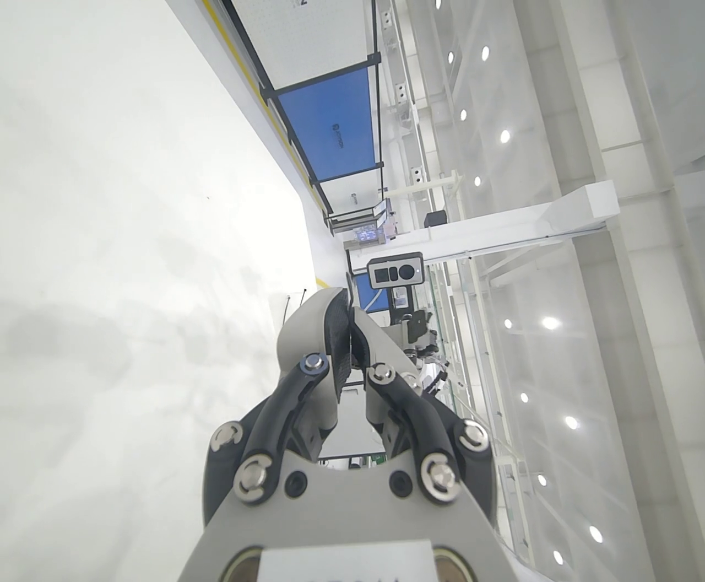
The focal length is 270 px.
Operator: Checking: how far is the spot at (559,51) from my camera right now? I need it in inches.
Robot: I'd say 98.2 in.
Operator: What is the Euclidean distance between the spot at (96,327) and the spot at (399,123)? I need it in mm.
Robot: approx 5468 mm
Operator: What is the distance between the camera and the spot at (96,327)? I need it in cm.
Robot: Roughly 16.1 cm.
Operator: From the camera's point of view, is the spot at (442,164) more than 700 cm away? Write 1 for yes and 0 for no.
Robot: 0
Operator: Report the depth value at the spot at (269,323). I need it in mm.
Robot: It's roughly 409 mm from the lens.
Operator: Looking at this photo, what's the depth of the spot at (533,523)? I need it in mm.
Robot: 3959 mm or so.
